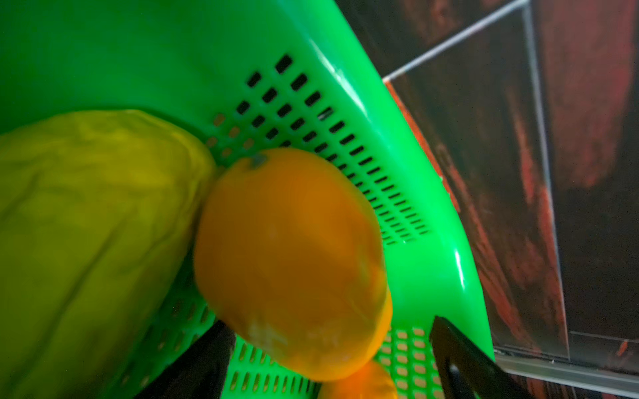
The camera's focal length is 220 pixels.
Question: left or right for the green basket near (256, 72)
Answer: Left.

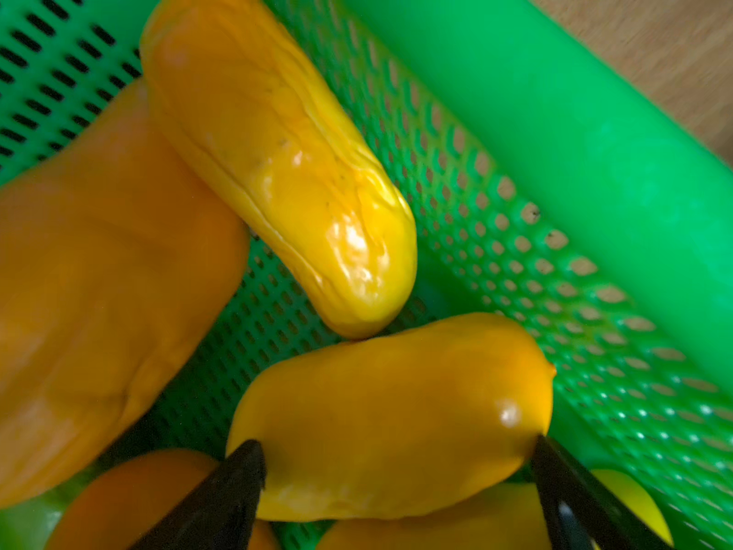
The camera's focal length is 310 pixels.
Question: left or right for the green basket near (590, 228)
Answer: Right.

